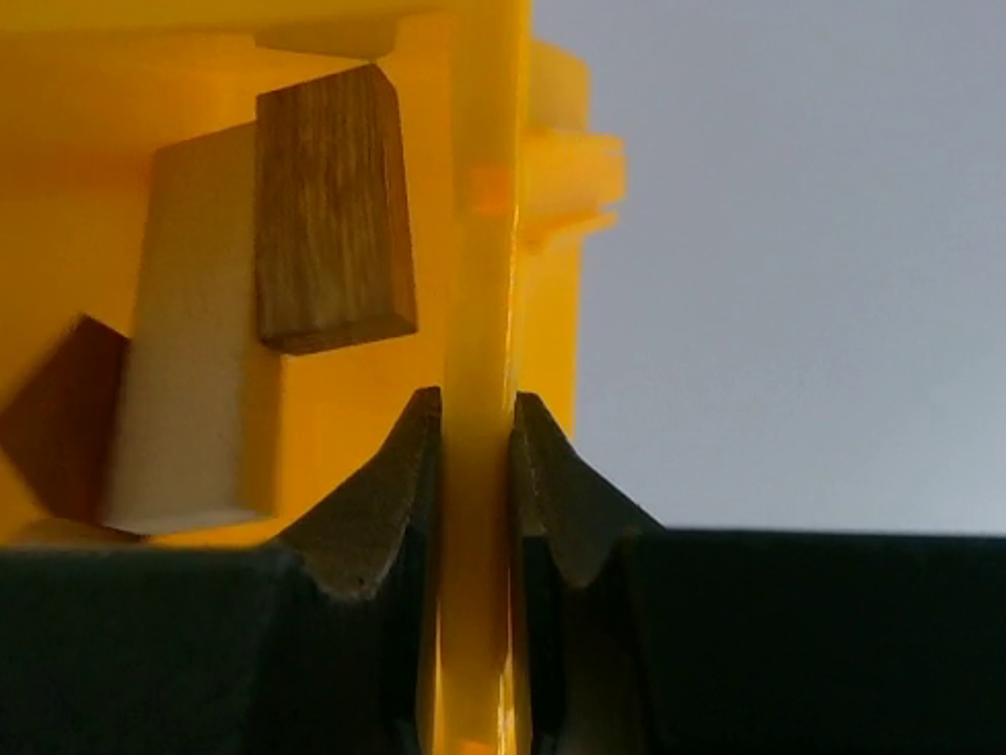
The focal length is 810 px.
If a crop mistakenly cut the darker brown block near 334,260 out of the photo, which half was removed, right or left? Answer in JSON.
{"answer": "left"}
Reading the photo left to right like a line of English text, do you come to the yellow plastic bin near 54,81 before or after the photo's centre? Answer in JSON.
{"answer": "before"}
